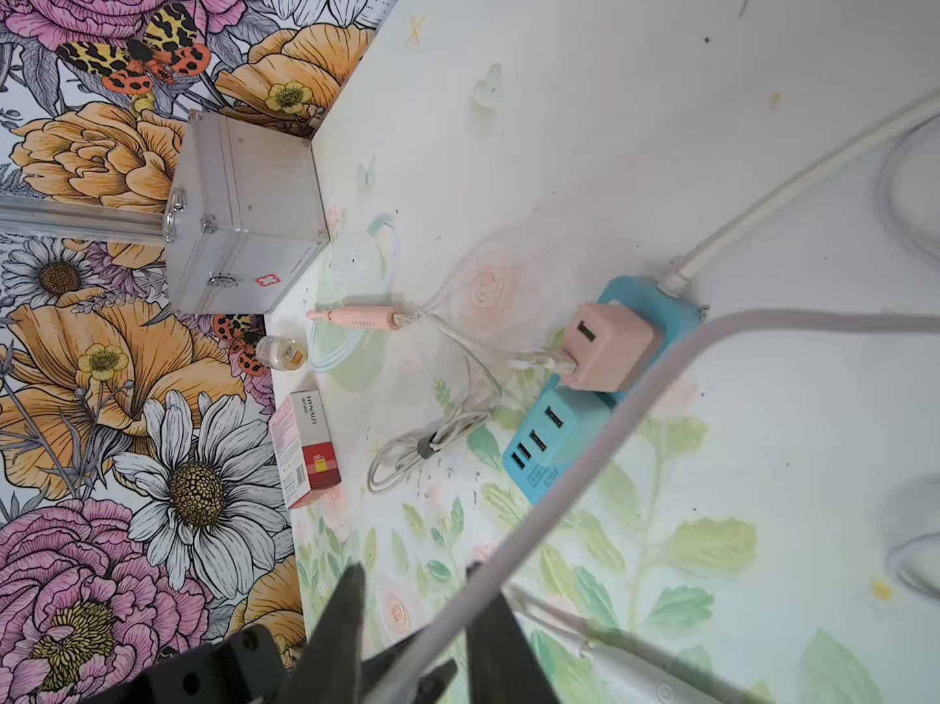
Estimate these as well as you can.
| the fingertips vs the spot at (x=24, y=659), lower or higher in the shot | higher |
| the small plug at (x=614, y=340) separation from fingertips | 17 centimeters |
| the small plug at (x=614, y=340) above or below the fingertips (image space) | above |
